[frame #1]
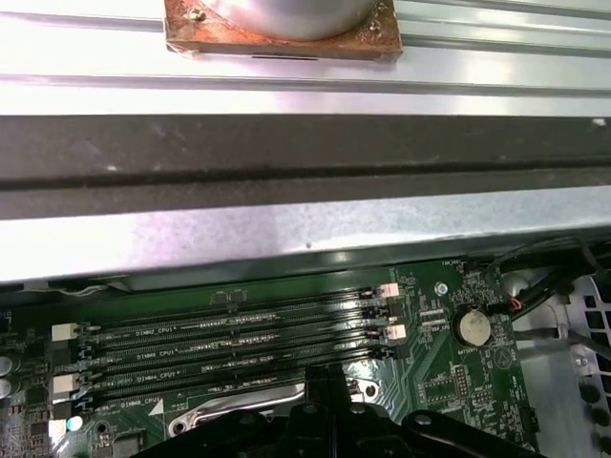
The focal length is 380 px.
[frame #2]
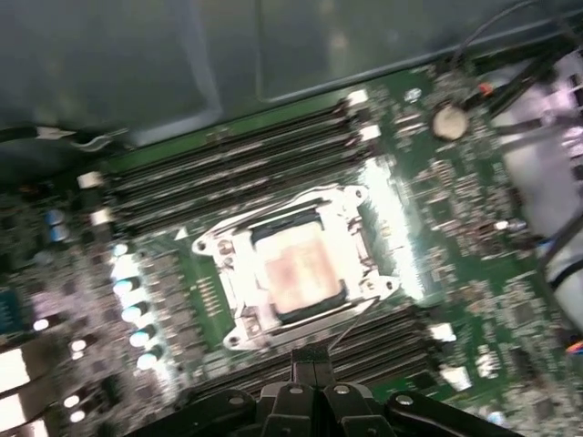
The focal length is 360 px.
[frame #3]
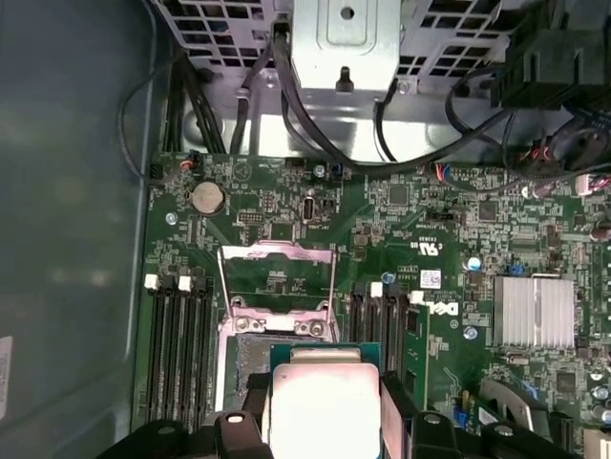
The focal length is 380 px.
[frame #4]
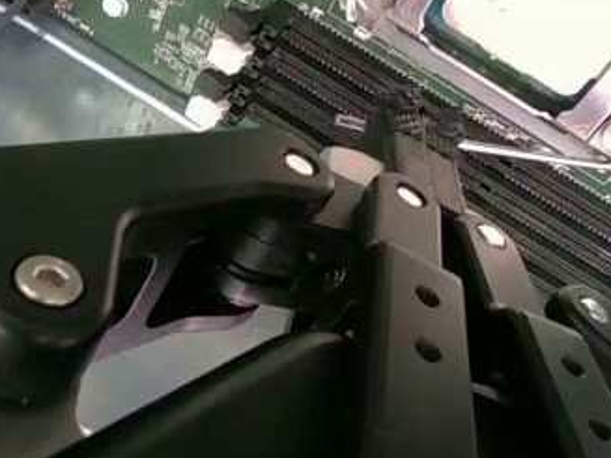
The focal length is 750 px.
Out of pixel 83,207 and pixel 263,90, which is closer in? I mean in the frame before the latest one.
Pixel 83,207

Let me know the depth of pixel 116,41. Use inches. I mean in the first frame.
9 inches

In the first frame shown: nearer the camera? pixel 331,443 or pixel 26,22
Pixel 331,443

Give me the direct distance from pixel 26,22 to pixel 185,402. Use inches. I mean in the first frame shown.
9 inches

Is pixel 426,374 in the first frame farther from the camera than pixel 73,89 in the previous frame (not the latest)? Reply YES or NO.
YES

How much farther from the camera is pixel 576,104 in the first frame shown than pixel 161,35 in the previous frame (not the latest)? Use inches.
2 inches

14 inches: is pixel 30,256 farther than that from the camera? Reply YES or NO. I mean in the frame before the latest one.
NO

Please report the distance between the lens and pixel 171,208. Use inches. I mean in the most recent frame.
4 inches

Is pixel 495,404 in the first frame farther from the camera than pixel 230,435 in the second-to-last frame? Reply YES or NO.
YES

